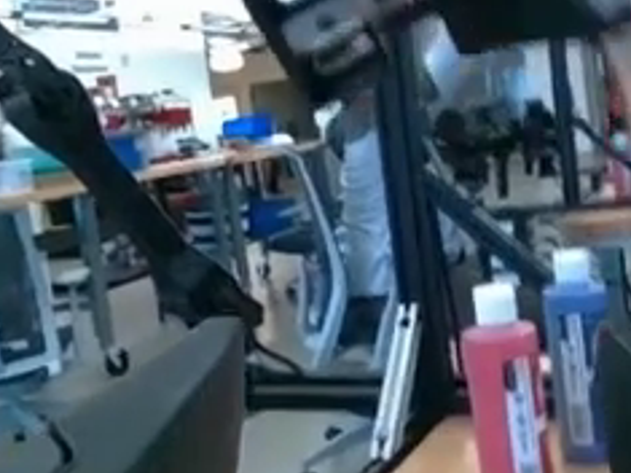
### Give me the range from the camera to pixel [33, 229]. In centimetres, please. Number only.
352.7

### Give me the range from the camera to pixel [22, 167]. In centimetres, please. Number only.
372.1

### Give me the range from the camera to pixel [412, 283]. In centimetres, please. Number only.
81.7

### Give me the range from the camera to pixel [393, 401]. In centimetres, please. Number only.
77.5

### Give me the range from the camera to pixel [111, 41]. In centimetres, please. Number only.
515.7

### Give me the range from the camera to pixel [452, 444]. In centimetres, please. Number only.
75.3

